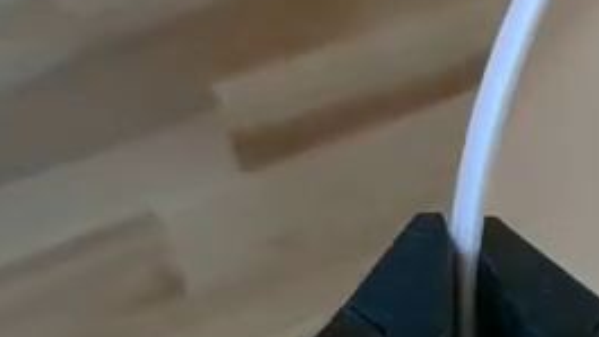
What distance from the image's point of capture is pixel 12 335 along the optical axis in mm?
334

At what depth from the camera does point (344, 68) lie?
34.4 centimetres

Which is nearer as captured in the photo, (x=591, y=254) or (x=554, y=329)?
(x=554, y=329)

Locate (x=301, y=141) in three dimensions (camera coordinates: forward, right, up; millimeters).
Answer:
(347, 2, 13)

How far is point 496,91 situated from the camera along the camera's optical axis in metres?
0.095

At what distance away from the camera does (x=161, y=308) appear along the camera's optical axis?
349 mm

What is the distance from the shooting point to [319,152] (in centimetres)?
35.1

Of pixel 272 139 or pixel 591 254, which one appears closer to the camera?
pixel 591 254

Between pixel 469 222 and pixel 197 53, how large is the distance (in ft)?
0.805

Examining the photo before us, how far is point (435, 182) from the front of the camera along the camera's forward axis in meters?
0.372

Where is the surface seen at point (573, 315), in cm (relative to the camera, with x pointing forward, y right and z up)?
(7.2, 2.8, -1.5)

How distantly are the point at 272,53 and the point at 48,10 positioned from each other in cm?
9.3

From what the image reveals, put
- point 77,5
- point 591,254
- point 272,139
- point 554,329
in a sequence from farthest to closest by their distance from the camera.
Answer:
1. point 272,139
2. point 77,5
3. point 591,254
4. point 554,329

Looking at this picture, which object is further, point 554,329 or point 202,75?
point 202,75

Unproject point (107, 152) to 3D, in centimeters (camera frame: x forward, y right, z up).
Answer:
(32.5, -8.0, 0.7)

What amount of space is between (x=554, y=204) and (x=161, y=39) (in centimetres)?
23.1

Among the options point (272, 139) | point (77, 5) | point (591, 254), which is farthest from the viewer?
point (272, 139)

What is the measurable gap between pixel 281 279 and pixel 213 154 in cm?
7.1

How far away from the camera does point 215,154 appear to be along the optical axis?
338mm

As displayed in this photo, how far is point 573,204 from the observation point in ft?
0.398

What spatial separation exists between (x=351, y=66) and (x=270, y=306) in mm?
122

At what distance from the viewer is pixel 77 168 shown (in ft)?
1.060

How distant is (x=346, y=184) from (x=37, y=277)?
14.2cm
